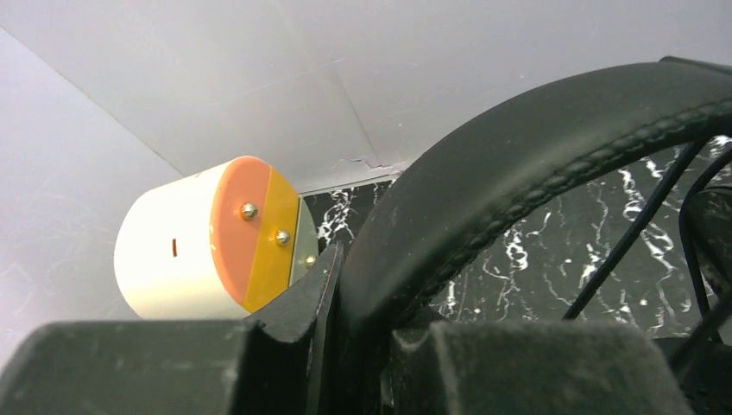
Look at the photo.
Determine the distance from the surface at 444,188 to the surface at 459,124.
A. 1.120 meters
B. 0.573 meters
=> B
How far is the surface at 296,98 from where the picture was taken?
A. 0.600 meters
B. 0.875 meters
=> A
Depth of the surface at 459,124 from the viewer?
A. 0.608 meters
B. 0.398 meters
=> A
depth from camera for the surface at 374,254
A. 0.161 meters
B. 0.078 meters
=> B
